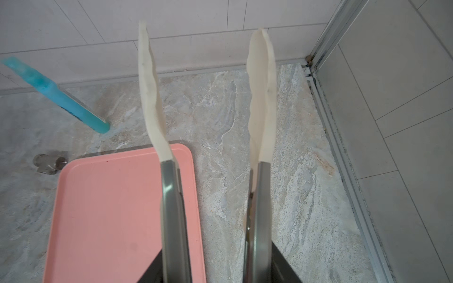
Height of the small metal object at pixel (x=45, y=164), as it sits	0.024 metres.
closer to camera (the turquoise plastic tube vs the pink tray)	The turquoise plastic tube.
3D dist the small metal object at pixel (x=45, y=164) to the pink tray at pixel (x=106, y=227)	0.174 metres.
